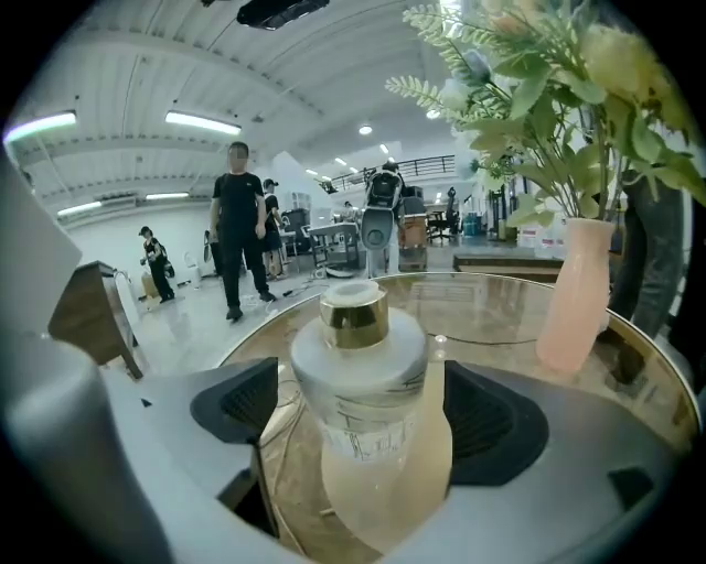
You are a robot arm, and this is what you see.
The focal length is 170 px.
**Question:** What is the Euclidean distance between pixel x=324, y=271 and pixel x=396, y=182 in m? Use a full sentence.
**Answer:** The Euclidean distance from pixel x=324, y=271 to pixel x=396, y=182 measures 1.48m.

**Question:** What's the camera depth reading for pixel x=318, y=231 in m? Use a full sentence.
**Answer:** The z-distance from the camera to pixel x=318, y=231 is 2.55m.

**Question:** What is the distance between the camera and pixel x=402, y=289 in m? Use a full sentence.
**Answer:** Pixel x=402, y=289 is at a depth of 0.43m.

